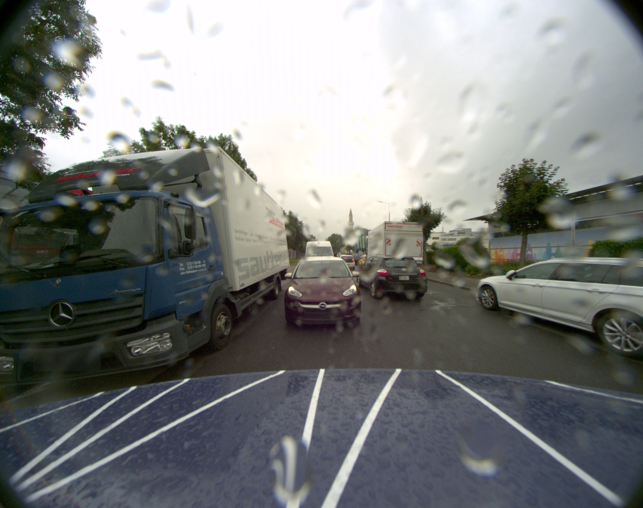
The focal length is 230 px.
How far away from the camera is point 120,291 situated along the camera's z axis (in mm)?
2455

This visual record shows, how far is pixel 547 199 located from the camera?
11120 millimetres

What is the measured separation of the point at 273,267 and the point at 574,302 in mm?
6916

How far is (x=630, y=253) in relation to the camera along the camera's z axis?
7.20 meters

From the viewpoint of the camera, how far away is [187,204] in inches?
162

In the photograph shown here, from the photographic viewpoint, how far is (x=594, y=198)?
13619 mm

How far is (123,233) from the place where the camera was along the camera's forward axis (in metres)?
3.94

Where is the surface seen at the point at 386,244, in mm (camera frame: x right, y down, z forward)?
(4181, -790, 14873)

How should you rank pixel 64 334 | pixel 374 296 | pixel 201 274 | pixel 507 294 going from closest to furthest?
pixel 64 334, pixel 201 274, pixel 507 294, pixel 374 296

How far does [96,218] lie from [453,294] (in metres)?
10.8

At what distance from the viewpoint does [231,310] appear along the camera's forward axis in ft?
13.9

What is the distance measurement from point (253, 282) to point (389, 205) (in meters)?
28.5

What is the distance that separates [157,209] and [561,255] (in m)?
22.6

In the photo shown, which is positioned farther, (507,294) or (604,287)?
(507,294)

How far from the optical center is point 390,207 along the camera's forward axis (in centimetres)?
3051

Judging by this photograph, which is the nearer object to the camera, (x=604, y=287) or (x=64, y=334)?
(x=64, y=334)

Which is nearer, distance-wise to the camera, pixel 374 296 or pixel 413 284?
pixel 413 284

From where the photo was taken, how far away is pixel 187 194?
4.09m

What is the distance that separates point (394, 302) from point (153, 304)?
6837 millimetres

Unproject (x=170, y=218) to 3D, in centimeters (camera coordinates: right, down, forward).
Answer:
(-209, -52, 310)

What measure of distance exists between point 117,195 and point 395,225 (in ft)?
46.5

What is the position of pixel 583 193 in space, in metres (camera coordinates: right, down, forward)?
(15.06, -3.63, 13.05)

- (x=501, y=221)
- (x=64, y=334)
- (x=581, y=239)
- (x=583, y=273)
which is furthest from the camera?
(x=581, y=239)
